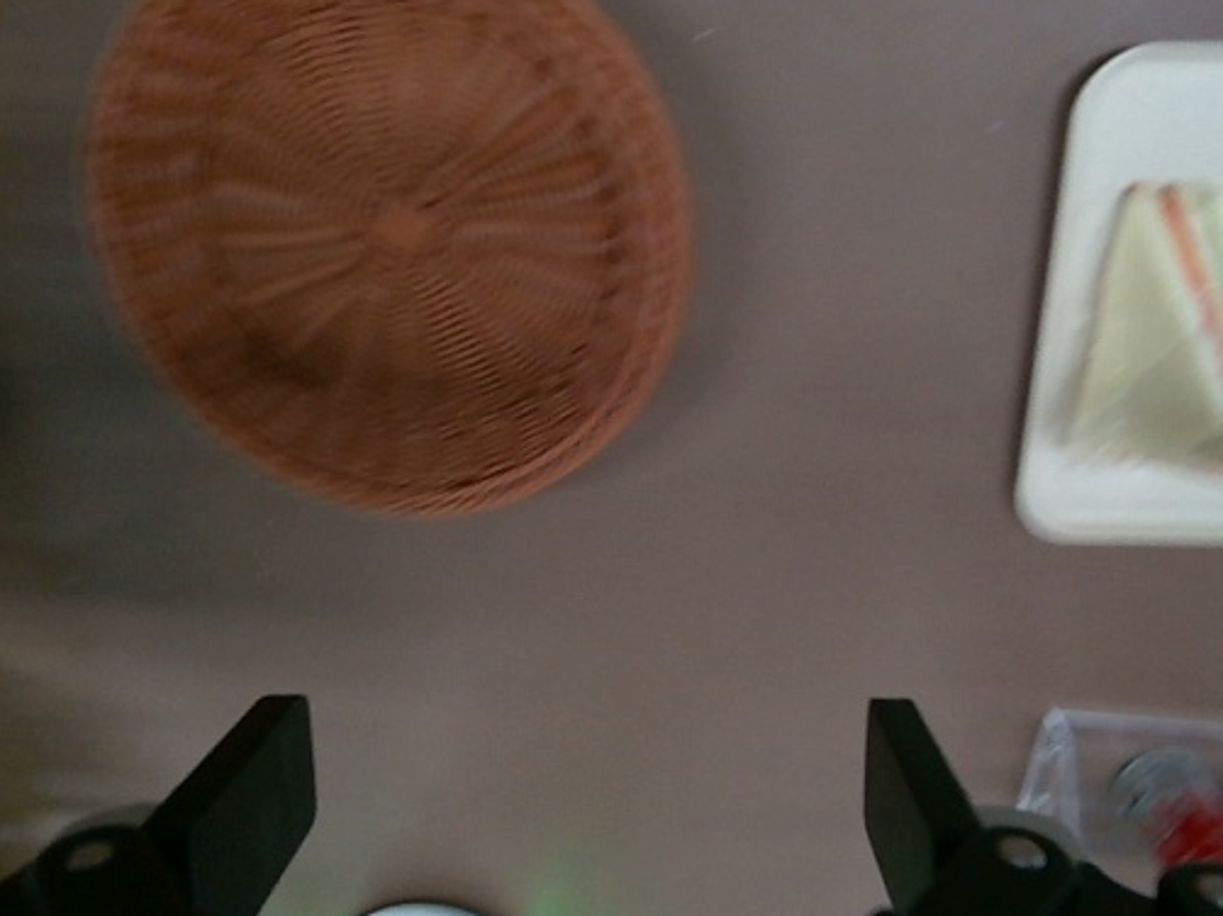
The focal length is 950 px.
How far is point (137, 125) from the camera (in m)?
0.452
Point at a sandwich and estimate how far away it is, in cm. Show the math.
Position in the image: (1173, 337)
Edge pixels: (1181, 465), (1217, 188)
Span in pixels = sqrt((1217 - 1181)^2 + (465 - 188)^2) = 279 px
True span: about 14.5 cm
Depth = focal length * true span / span in pixels = 950 * 14.5 / 279 = 49.4 cm
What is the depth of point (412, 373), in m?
0.521
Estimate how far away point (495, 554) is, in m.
0.576
